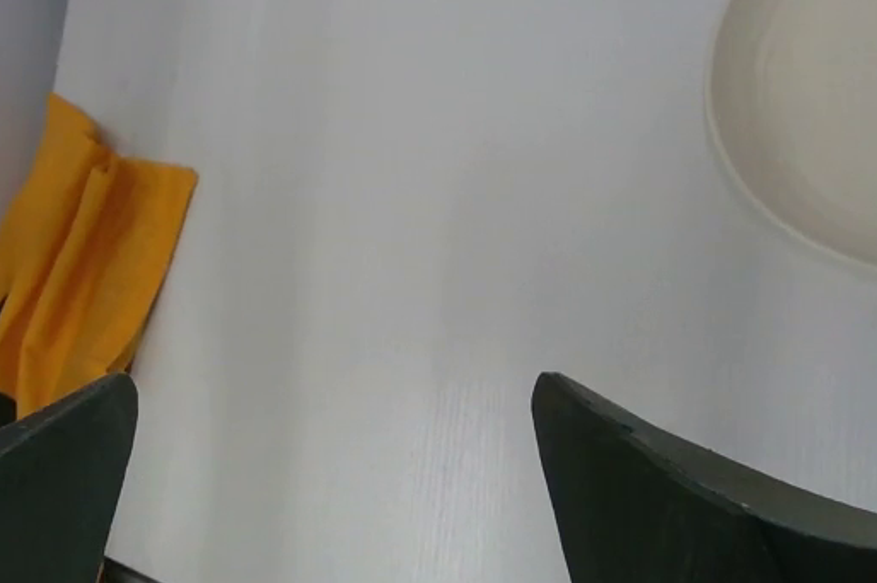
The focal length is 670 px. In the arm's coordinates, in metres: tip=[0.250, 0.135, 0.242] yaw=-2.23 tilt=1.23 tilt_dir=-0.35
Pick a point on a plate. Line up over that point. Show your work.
Plate: pixel (802, 65)
Where the gripper would land: (641, 420)
Offset right in the picture ≈ 0.088 m
Offset up in the picture ≈ 0.154 m
Picture right, in the arm's axes = (cos(yaw), sin(yaw)) = (cos(-2.23), sin(-2.23)) = (-0.612, -0.790)
Picture up, in the arm's axes = (-sin(yaw), cos(yaw)) = (0.790, -0.612)
Move = offset right × picture right + offset up × picture up = 0.088 × (-0.612, -0.790) + 0.154 × (0.790, -0.612) = (0.068, -0.164) m
Target = tip + move = (0.250, 0.135) + (0.068, -0.164) = (0.318, -0.029) m
Distance to move = √(0.068² + (-0.164)²) = 0.178 m
Lined up already (within 0.02 m)? 0.178 ≥ 0.02, so no
